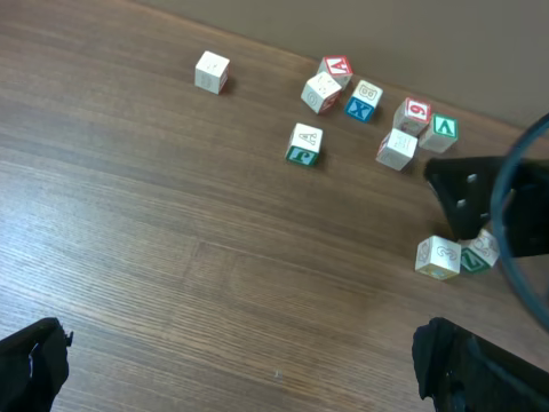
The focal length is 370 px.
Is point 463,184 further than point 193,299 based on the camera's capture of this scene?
No

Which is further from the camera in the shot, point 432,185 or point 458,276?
point 458,276

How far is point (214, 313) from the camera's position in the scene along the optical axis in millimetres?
329

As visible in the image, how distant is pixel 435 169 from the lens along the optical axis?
0.323 m

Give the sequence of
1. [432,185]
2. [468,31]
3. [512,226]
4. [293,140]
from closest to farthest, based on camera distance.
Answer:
1. [512,226]
2. [432,185]
3. [293,140]
4. [468,31]

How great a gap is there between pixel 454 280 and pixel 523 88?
256 mm

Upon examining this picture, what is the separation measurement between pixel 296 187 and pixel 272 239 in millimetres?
67

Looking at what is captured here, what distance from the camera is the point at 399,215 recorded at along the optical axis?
413 mm

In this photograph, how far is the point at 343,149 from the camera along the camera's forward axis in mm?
437

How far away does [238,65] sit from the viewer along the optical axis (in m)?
0.461

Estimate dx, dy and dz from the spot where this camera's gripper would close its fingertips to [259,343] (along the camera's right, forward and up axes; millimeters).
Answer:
(-6, 231, -87)

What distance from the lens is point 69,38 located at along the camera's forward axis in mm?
429

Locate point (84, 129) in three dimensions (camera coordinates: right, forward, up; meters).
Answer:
(-0.203, 0.381, 0.081)

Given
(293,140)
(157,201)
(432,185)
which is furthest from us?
(293,140)

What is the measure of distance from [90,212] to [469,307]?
1.259ft

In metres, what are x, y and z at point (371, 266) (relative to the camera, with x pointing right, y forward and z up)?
(0.096, 0.380, -0.060)

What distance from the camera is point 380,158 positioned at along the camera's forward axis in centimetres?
43.5

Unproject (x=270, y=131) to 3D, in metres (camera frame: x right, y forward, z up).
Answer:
(-0.005, 0.428, 0.086)

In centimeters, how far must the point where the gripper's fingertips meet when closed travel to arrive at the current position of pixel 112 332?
25.7

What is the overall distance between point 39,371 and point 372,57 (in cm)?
48.6

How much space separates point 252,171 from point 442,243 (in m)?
0.203

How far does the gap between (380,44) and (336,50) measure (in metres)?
0.053

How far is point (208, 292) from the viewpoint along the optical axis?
33.6 cm

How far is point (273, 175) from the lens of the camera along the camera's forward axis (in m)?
0.403

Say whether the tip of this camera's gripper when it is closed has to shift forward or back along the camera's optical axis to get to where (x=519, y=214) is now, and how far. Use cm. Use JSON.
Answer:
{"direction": "forward", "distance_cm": 17.3}

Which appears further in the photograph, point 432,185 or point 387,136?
point 387,136

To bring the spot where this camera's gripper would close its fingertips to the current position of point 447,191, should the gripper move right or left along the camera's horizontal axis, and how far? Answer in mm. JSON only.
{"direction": "right", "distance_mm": 147}
